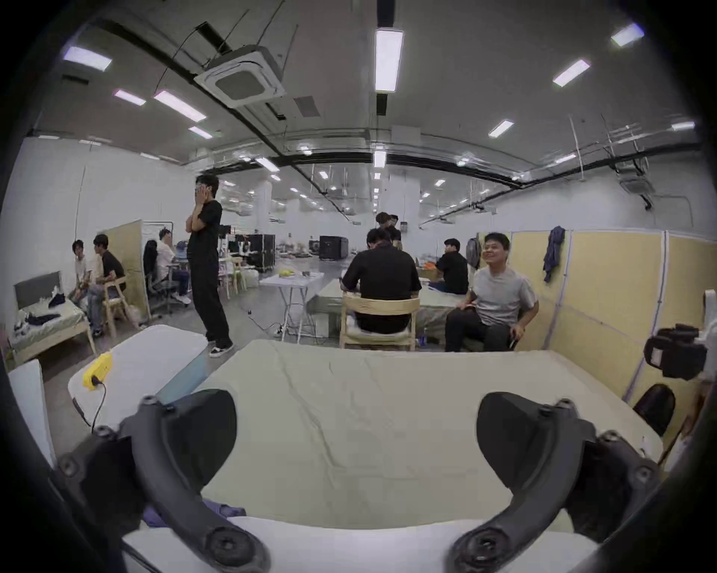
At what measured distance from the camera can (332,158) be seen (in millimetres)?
5502

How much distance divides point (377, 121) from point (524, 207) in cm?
627.8

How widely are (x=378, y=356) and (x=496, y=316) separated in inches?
38.73

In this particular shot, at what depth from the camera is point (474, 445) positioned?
480 mm

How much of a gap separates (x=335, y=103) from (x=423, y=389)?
22.682ft

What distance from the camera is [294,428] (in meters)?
0.551

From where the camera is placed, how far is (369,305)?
4.214 ft

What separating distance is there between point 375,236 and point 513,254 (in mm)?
1840

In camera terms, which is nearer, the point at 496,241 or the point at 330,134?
the point at 496,241

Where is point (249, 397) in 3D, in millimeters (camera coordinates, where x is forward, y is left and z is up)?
(651, 405, -406)

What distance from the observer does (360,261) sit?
4.831 feet

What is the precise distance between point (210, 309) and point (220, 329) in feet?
0.734

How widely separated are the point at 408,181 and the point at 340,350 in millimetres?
6472

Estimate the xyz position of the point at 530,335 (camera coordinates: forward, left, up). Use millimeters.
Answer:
(1650, -1719, -482)

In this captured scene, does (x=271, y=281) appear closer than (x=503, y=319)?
No

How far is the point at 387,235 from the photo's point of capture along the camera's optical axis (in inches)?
59.36

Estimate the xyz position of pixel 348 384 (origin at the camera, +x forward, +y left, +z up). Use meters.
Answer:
(0.811, 0.042, -0.394)

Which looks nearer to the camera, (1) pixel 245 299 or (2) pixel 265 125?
(1) pixel 245 299

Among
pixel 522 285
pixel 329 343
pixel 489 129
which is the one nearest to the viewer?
pixel 522 285

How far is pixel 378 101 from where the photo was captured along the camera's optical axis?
173.22 inches

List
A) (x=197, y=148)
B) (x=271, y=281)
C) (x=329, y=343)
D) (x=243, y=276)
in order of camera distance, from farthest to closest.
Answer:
(x=197, y=148)
(x=243, y=276)
(x=329, y=343)
(x=271, y=281)

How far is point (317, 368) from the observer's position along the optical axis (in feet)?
2.978

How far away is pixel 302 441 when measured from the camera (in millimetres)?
507
